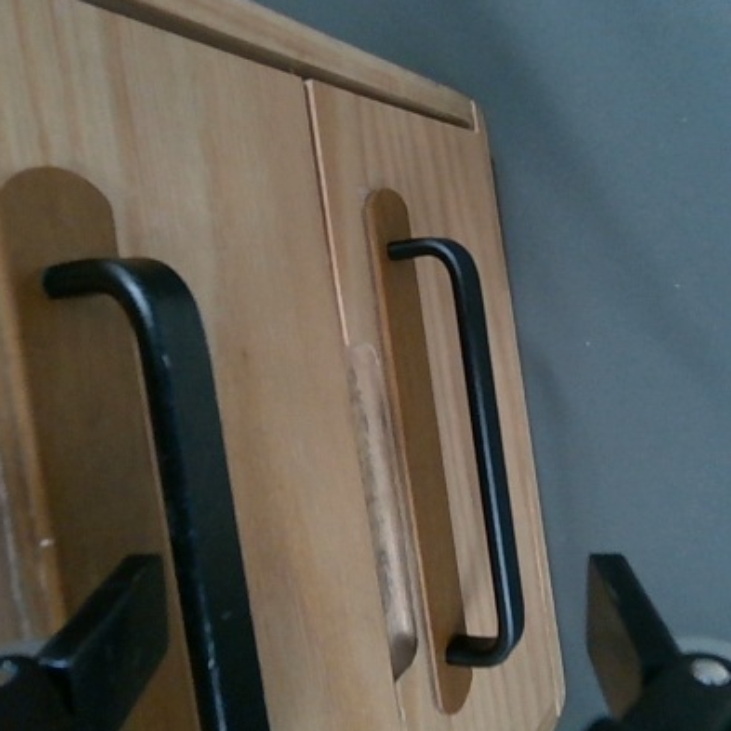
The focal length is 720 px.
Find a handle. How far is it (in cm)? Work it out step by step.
Pixel: (151, 292)
Edges: (107, 259), (267, 715)
Apparent size = √((267 − 107)² + (715 − 259)²) = 483 px
Physical size ≈ 9.6 cm
Distance = focal length × physical size / apparent size = 720 × 9.6 / 483 = 14.3 cm
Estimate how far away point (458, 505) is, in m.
0.30
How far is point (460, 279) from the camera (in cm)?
26.7
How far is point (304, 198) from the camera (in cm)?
22.6
